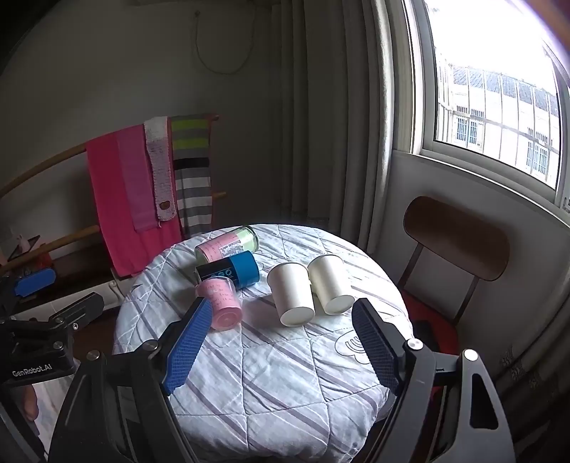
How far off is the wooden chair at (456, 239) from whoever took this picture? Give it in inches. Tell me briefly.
The distance between the lens and the wooden chair at (456, 239) is 22.2 in.
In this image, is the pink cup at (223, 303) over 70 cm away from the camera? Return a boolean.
false
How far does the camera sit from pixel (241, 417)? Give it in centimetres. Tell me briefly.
Measured from the camera, pixel (241, 417) is 19.5 cm away.
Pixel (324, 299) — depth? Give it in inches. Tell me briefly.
From the lens, pixel (324, 299) is about 13.0 in away.
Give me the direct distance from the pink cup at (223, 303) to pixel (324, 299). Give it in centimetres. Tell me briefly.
The direct distance between the pink cup at (223, 303) and pixel (324, 299) works out to 15.4 cm.
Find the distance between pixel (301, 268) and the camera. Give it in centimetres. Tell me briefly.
Measured from the camera, pixel (301, 268) is 35.6 cm away.
